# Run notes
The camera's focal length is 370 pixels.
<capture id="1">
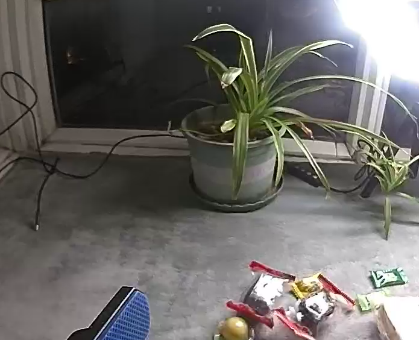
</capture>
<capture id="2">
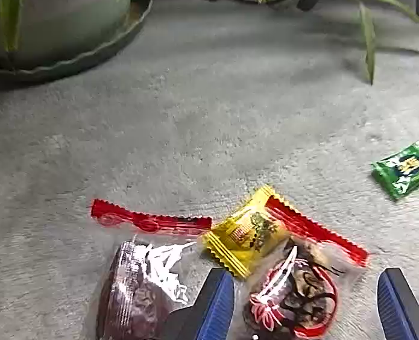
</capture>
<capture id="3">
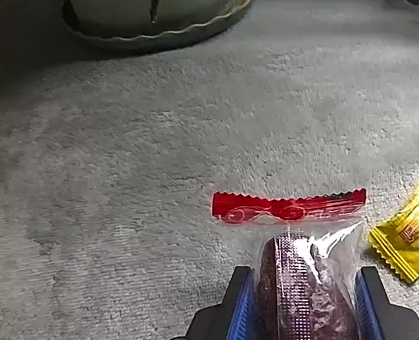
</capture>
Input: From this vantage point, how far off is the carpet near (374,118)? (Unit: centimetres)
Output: It's about 18.3cm away.
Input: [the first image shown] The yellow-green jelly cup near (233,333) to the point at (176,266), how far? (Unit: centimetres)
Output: That's roughly 13.3cm.
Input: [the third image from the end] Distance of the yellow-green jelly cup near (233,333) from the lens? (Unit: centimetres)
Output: It's roughly 35.6cm from the lens.
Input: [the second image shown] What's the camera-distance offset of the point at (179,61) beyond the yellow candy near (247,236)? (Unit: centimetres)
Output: Something like 9.1cm.
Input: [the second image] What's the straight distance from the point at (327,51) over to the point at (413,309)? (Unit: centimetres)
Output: Roughly 23.0cm.
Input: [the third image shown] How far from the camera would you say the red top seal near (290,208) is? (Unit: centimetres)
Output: The red top seal near (290,208) sits about 12.7cm away.
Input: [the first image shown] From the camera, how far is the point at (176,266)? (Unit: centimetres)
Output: It's roughly 46.4cm from the lens.
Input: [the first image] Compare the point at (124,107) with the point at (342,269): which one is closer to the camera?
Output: The point at (342,269).
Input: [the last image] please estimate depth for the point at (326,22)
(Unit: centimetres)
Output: It's roughly 24.1cm from the lens.
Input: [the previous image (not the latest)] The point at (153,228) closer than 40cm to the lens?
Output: Yes
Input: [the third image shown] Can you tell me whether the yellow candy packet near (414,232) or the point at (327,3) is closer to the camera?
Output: The yellow candy packet near (414,232), it seems.
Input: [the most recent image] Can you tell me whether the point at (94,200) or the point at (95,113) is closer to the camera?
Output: The point at (94,200) is the nearer one.
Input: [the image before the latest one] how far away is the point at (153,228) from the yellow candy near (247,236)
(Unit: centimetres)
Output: That's roughly 4.4cm.
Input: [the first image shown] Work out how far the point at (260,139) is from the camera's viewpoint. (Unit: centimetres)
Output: Maybe 51.0cm.
